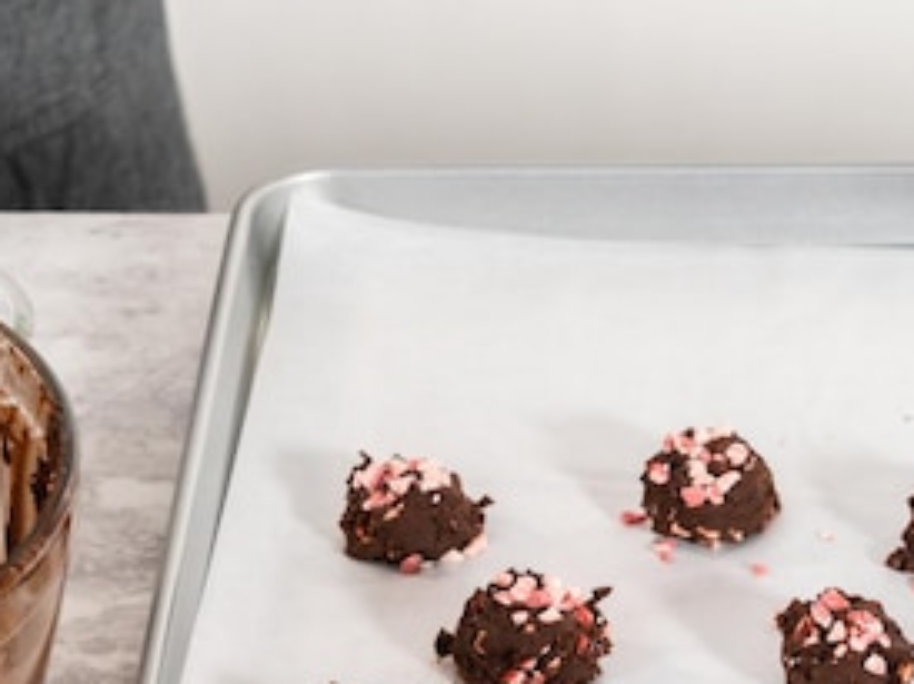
Distance, the rimmed baking tray located at [558, 455] to the chocolate cookie dough ball located at [528, 638], in centimetres?
Answer:
15cm
Camera-to-rimmed baking tray located at [558, 455] range, in centimetres?
Answer:
140cm
Estimate how far from the lens the chocolate cookie dough ball located at [528, 638] is. Use centimetres.
Answer:
127cm
What depth would a depth sensor at the camera report for pixel [398, 382], in centimetres?
Answer:
143cm
Find the distance between pixel [201, 525] and the camera. Use centimetres.
Answer:
135cm
Find the depth of pixel [558, 458]. Use centimetres.
Answer:
140cm
Quick one: depth of pixel [565, 281], in centimetres?
Answer:
147cm
How far do you reckon pixel [398, 382] is from pixel [565, 281], in centimetres?
Answer:
8cm
